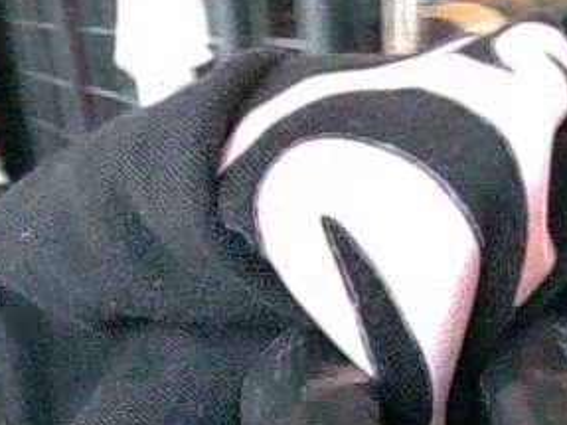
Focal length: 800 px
How much distance separates the camera from the surface at (330, 265)?
a: 2 inches b: 5 inches c: 1 inch d: 3 inches
-> d
I'm checking: the surface at (58, 339) further than 3 inches from the camera?
a: Yes b: No
-> a
What depth would a depth sensor at the camera report for the surface at (162, 151)?
a: 2 inches b: 4 inches
-> b
Tell me the distance from the camera to the surface at (490, 398).
a: 2 inches b: 4 inches c: 3 inches
-> c
The surface at (390, 87) — depth?
a: 7 inches b: 3 inches
-> b
How far is it from the surface at (390, 87) over to the surface at (548, 305), in inches? A rough figure will do.
-> 1 inch
distance from camera to the surface at (548, 305)?
a: 2 inches b: 3 inches
-> b
Is the surface at (269, 248) less than 7.6 inches away from where the picture was taken?
a: No b: Yes
-> b
